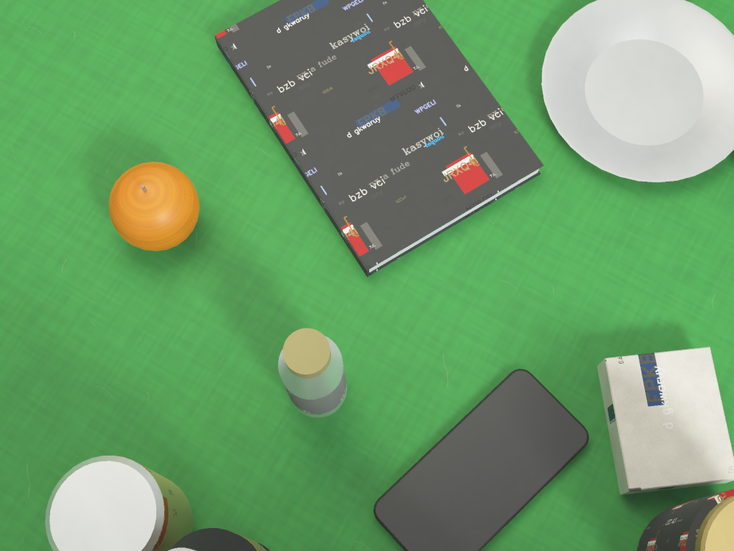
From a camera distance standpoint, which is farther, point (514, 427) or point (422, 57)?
point (422, 57)

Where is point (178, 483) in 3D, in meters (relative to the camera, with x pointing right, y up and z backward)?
(-0.137, -0.152, -0.738)

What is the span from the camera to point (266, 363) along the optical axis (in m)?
0.764

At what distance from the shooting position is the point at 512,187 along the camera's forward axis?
80.2cm

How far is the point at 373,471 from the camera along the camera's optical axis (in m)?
0.739

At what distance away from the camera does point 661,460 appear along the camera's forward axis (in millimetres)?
710

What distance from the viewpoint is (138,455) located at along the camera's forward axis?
74.4cm

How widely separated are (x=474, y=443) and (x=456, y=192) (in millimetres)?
192

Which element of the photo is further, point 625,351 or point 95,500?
point 625,351

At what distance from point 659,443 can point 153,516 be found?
13.80 inches

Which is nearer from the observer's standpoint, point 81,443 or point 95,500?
point 95,500

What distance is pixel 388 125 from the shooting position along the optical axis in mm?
802

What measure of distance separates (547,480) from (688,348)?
150mm

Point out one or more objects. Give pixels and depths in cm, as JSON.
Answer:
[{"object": "phone", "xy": [483, 469], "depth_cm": 73.0}, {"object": "plate", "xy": [643, 87], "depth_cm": 82.4}]

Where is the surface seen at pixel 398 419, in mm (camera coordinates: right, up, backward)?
(23, -107, -750)

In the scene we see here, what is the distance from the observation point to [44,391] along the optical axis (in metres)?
0.759

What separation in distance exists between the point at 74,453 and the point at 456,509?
0.928 feet

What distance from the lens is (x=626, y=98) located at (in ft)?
2.695
